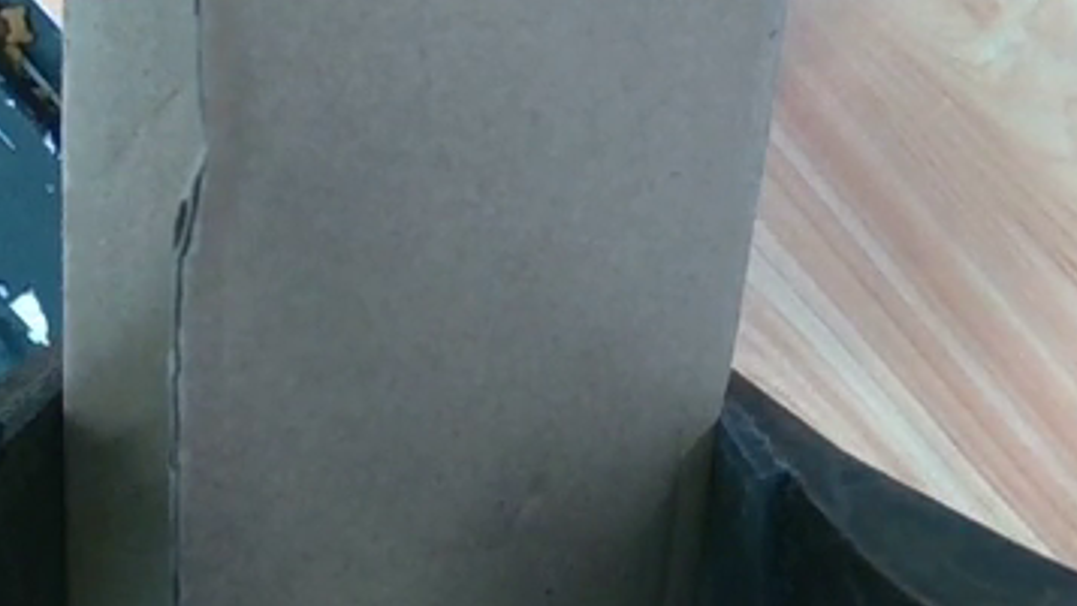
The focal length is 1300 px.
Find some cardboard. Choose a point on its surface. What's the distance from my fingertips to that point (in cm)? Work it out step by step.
Where the fingertips would meet: pixel (387, 369), depth ≈ 14.9 cm
Cardboard: pixel (420, 107), depth ≈ 10.9 cm
Ahead = object depth − fingertip depth = 10.9 − 14.9 = -4.0 cm
Right of the fingertips ≈ 0.4 cm
Down from the fingertips ≈ -2.7 cm
Distance = √(ahead² + right² + down²) = √((-4.0)² + 0.4² + (-2.7)²) = 4.8 cm
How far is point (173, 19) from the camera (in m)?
0.105
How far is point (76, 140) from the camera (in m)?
0.111
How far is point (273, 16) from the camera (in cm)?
10.4
